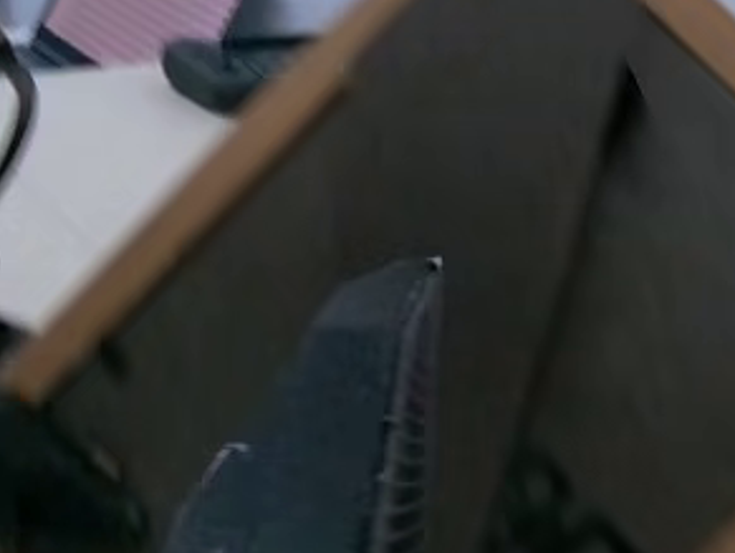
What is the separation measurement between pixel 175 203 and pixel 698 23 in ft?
0.357

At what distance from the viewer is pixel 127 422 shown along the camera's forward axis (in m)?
0.208

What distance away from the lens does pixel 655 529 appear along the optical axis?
0.580 feet

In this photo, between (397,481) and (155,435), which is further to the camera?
(155,435)

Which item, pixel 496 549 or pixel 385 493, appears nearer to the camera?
pixel 385 493

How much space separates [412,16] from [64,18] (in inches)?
38.64

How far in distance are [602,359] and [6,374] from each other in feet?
0.393

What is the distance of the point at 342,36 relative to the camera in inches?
7.83

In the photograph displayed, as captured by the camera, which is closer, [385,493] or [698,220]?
[385,493]

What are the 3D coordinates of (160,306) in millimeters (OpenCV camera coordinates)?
(-41, 6, 207)

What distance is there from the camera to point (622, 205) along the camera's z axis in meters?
0.177

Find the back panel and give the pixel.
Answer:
(531, 152)

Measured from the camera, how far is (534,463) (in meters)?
0.183

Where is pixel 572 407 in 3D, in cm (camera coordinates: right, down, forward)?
(3.8, 2.4, 18.0)

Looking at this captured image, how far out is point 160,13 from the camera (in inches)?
38.78

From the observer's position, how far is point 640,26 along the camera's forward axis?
0.177 m

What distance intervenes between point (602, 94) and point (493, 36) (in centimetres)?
2.4

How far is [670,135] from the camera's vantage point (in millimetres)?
175
